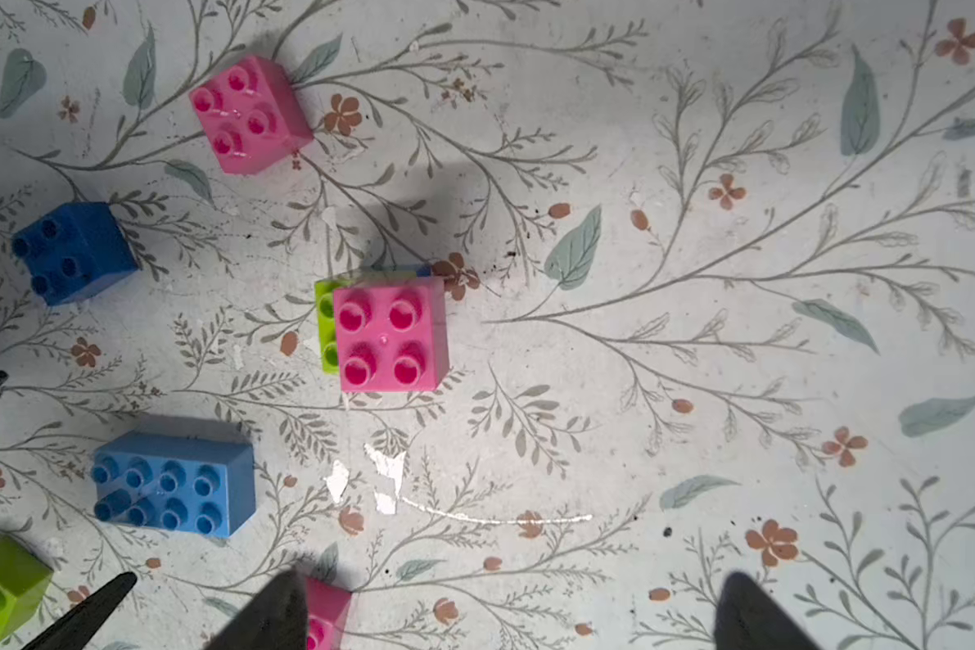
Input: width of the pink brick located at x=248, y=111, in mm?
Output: ~36 mm
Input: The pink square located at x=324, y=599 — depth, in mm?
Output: ~246 mm
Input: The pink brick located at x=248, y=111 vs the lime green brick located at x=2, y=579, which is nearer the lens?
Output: the pink brick
